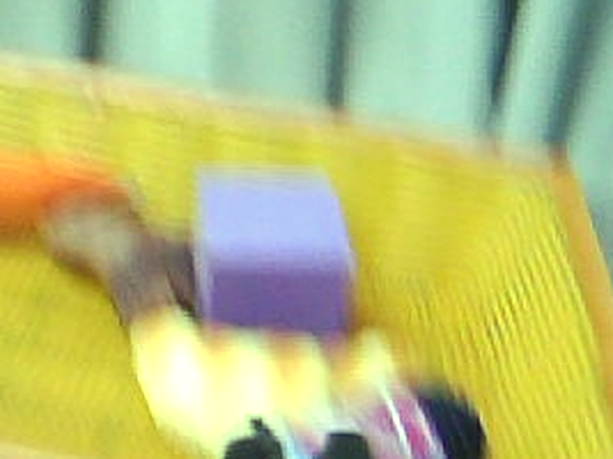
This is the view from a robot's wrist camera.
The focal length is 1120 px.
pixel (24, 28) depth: 71.6 cm
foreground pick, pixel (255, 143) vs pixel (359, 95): Pixel (255, 143)
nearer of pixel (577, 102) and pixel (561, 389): Pixel (561, 389)
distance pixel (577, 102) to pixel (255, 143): 24.9 cm
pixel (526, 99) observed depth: 68.8 cm
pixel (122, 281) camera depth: 47.9 cm
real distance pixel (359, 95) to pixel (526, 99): 10.9 cm
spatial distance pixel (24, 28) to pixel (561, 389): 44.8 cm
